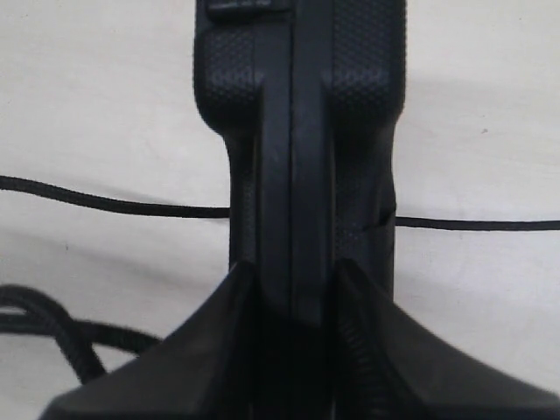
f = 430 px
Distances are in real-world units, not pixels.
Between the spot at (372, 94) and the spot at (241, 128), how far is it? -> Around 3.7 cm, point to point.
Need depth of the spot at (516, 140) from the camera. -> 30.6 cm from the camera.
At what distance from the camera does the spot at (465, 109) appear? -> Around 31.4 cm.
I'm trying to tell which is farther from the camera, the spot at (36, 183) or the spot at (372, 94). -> The spot at (36, 183) is more distant.
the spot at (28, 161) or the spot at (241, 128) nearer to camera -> The spot at (241, 128) is nearer.
